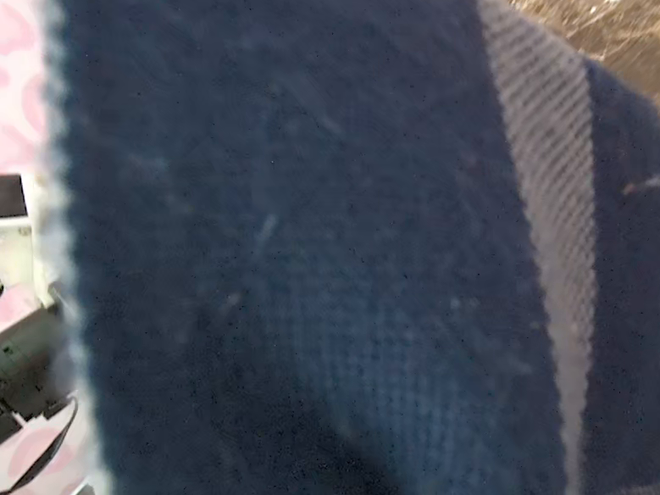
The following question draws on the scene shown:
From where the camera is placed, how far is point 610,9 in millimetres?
382

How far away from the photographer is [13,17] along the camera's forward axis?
77.7 centimetres

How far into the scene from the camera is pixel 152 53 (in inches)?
2.22

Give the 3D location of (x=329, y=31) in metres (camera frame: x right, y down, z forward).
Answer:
(0.001, -0.021, 0.062)

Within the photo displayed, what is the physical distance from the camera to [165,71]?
0.186 feet

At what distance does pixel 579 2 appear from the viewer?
407mm

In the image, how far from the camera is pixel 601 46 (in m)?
0.38

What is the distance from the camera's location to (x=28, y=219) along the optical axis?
44.0 centimetres

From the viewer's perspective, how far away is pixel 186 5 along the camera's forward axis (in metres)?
0.06

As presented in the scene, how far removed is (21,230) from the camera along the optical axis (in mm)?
440
